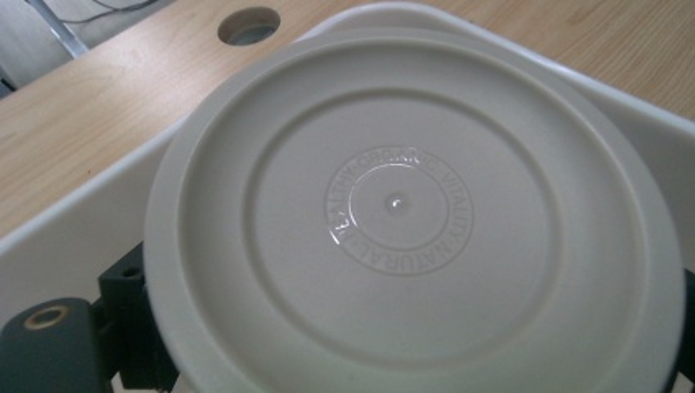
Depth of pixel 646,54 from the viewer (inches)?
Roughly 8.4 in from the viewpoint.

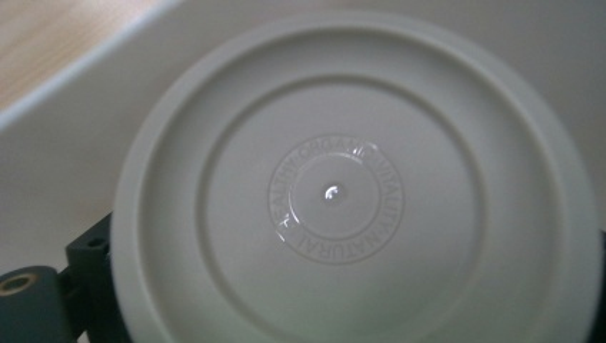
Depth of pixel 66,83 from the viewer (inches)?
Roughly 7.7 in from the viewpoint.

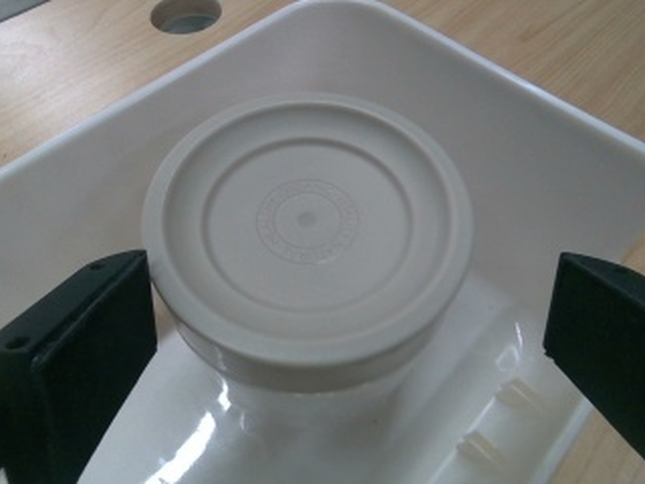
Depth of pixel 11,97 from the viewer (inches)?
Roughly 10.2 in from the viewpoint.

